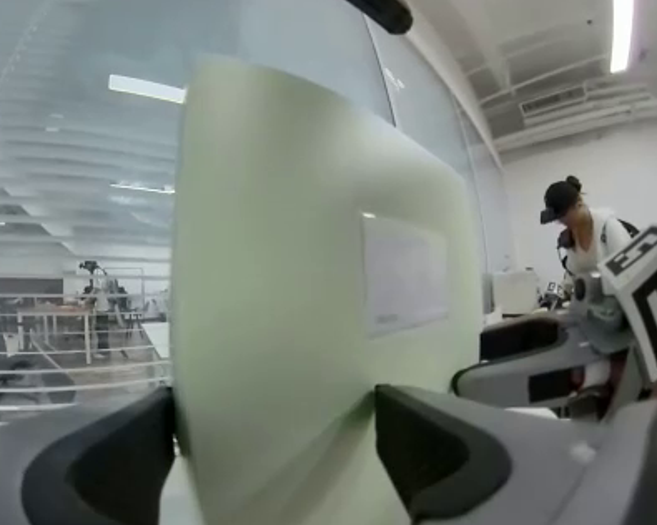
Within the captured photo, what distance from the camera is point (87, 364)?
20.2 centimetres

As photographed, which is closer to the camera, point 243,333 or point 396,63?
point 243,333

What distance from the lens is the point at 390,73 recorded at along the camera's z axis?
33.75 inches

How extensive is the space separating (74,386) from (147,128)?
0.37 m

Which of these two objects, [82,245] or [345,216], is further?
[82,245]

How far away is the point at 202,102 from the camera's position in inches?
3.36

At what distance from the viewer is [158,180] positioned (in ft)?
0.95

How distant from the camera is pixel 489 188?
2013 millimetres

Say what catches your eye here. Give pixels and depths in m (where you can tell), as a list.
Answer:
- slab (285, 316): 0.096 m
- cap (564, 196)

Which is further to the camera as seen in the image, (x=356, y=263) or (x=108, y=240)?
(x=108, y=240)

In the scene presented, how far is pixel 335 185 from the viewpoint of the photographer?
11.6cm

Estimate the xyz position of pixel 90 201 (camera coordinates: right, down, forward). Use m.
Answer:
(-0.292, -0.081, 0.219)

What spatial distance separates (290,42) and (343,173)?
2.100 ft

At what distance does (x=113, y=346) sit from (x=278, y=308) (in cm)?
29.5

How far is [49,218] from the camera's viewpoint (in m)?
0.18

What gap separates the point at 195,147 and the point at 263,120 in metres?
0.03

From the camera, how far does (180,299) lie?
2.90 inches

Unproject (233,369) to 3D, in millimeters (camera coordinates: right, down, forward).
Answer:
(-33, 40, 82)
